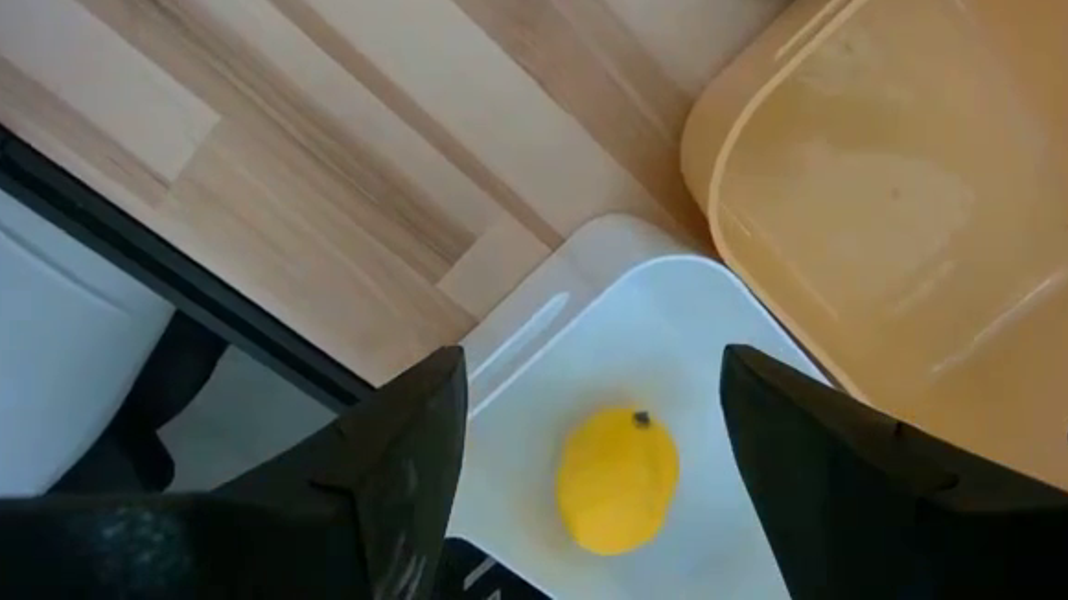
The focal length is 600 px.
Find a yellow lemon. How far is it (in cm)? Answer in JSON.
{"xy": [615, 477], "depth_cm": 24.3}
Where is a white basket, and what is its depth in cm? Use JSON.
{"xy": [682, 306], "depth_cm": 25.6}
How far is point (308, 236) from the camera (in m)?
0.239
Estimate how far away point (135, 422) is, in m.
0.531
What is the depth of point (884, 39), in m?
0.224
